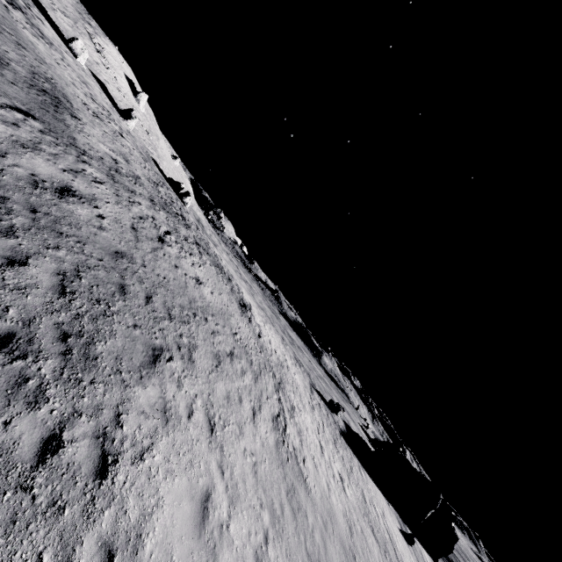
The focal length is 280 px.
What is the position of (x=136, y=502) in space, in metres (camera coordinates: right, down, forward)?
(-2.80, 4.30, 5.45)

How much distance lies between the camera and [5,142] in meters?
8.46

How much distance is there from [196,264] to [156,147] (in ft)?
178

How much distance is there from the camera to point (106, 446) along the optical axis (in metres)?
5.52

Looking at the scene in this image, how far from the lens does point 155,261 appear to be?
12625mm

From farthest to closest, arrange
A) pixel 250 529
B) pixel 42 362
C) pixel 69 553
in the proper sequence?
pixel 250 529
pixel 42 362
pixel 69 553

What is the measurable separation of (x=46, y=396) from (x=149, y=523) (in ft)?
10.3

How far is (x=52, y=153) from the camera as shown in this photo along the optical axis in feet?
33.7

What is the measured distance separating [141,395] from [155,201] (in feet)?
52.2

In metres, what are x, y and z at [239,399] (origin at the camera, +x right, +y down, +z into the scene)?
(-1.81, 5.15, 12.16)

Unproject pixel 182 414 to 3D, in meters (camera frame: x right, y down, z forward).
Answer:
(-2.83, 3.84, 8.06)

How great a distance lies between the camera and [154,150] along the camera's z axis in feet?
181

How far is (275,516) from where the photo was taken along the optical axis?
990cm

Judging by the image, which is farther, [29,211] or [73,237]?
[73,237]

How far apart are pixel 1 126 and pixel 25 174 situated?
1.87 metres

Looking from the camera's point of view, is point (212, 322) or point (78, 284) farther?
point (212, 322)

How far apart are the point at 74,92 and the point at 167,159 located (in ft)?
179

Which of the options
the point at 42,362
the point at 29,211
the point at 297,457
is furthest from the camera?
the point at 297,457

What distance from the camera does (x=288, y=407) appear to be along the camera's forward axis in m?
18.5

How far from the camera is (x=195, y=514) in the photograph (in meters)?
6.56

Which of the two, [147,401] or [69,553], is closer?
[69,553]

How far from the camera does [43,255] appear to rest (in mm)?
7062

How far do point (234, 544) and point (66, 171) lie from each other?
517 inches
